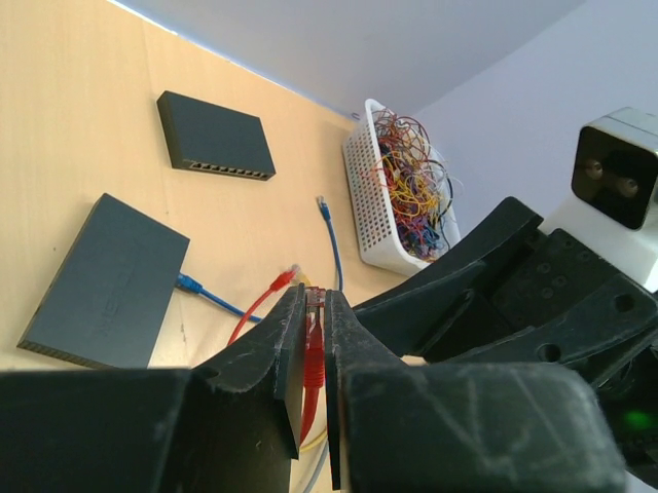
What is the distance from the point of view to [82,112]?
17.12 inches

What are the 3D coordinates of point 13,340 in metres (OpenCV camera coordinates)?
(-0.256, 0.071, 0.320)

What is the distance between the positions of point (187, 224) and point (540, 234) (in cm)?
39.8

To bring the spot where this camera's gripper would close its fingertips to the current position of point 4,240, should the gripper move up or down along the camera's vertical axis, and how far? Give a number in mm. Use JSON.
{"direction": "up", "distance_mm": 26}

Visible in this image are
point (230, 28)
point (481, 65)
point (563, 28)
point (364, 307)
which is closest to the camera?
point (364, 307)

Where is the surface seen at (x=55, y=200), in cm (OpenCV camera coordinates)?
(-26.5, -4.9, 38.1)

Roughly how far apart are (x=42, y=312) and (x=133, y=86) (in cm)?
31.1

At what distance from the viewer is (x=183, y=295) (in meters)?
0.45

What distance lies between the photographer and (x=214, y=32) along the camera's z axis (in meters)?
0.61

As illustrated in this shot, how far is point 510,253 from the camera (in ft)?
0.66

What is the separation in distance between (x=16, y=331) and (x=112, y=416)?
380 millimetres

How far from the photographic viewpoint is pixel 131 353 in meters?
0.36

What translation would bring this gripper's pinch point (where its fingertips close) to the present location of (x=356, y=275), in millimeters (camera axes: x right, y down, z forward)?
(48, 25, 552)

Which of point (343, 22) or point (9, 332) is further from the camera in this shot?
point (343, 22)

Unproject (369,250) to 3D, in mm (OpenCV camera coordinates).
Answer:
(66, -4, 704)

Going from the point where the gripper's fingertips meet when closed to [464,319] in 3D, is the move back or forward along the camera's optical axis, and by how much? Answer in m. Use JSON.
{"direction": "forward", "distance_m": 0.062}

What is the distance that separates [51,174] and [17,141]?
0.04 m

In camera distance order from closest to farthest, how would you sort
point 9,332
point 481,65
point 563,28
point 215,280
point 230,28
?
1. point 9,332
2. point 215,280
3. point 230,28
4. point 563,28
5. point 481,65

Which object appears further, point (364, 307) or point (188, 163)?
point (188, 163)

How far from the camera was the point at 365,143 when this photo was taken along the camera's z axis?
0.74m

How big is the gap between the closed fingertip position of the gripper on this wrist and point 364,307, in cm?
4.3

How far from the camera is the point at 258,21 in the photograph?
24.12 inches

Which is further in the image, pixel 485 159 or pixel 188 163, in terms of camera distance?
pixel 485 159

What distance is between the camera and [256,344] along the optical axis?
3.58 inches

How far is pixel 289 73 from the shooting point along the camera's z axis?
735 mm

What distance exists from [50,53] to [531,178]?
0.79 m

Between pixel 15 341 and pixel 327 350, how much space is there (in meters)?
0.35
